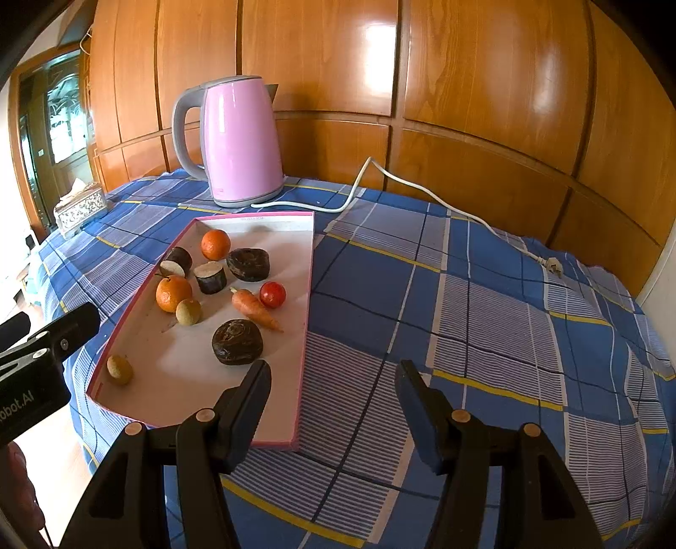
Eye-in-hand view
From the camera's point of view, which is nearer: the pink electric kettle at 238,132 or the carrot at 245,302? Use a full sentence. Of the pink electric kettle at 238,132 and the carrot at 245,302, the one in front from the camera's view is the carrot.
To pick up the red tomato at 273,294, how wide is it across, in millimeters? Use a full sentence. The width of the red tomato at 273,294 is 25 mm.
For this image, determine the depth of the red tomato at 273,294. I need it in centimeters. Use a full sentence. The distance from the camera to the red tomato at 273,294 is 23.5 cm.
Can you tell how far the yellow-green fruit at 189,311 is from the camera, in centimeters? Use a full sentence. The camera is separated from the yellow-green fruit at 189,311 by 21.5 cm.
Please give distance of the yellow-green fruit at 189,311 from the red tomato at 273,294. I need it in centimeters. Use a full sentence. In the real scene, the yellow-green fruit at 189,311 and the red tomato at 273,294 are separated by 8.3 cm, point to point.
